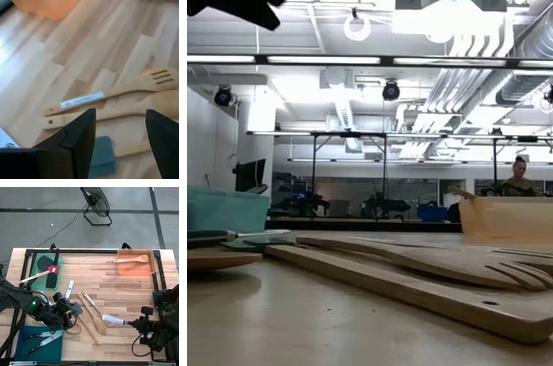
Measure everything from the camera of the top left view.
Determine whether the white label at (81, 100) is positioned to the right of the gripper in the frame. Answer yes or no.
No.

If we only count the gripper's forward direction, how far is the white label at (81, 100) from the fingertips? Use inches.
8.1

